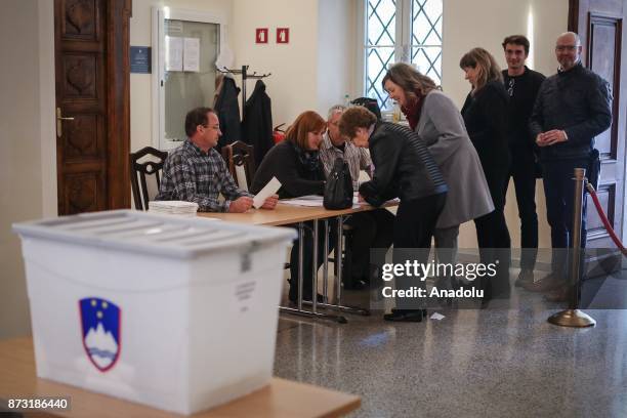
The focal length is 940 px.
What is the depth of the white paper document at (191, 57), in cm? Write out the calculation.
Endpoints: (191, 37), (191, 72)
Actual size ≈ 28.3 cm
Apparent size = 72 - 37 = 35 px
Distance from the camera = focal length * actual size / apparent size = 940 * 28.3 / 35 = 760.1 cm
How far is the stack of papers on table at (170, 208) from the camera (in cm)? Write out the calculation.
Endpoints: (148, 205), (197, 209)
Actual size ≈ 23.1 cm
Apparent size = sqrt((197 - 148)^2 + (209 - 205)^2) = 49 px
Distance from the camera = focal length * actual size / apparent size = 940 * 23.1 / 49 = 443.1 cm
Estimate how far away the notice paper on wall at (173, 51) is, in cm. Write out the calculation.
Endpoints: (174, 36), (174, 71)
Actual size ≈ 28.3 cm
Apparent size = 71 - 36 = 35 px
Distance from the camera = focal length * actual size / apparent size = 940 * 28.3 / 35 = 760.1 cm
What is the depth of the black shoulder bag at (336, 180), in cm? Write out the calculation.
Endpoints: (340, 157), (338, 210)
Actual size ≈ 29.3 cm
Apparent size = sqrt((340 - 338)^2 + (210 - 157)^2) = 53 px
Distance from the camera = focal length * actual size / apparent size = 940 * 29.3 / 53 = 519.7 cm
